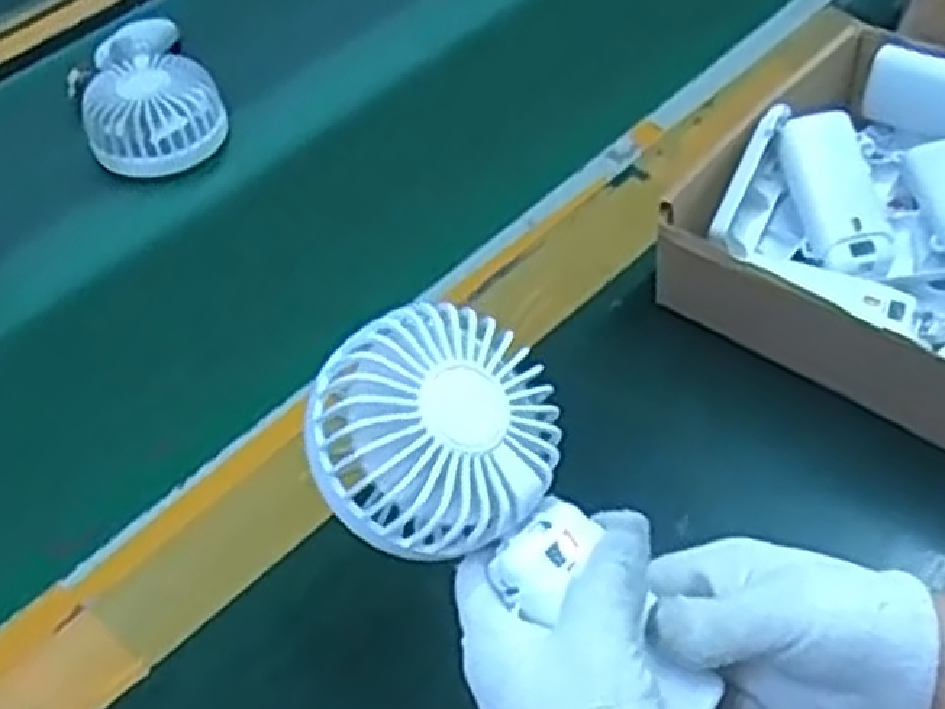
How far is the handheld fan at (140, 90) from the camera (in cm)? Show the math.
Endpoints: (116, 29), (188, 172)
Physical size ≈ 10.6 cm
Apparent size = √((188 - 116)² + (172 - 29)²) = 160 px
Focal length ≈ 1110 px
Distance = focal length × physical size / apparent size = 1110 × 10.6 / 160 = 73.5 cm
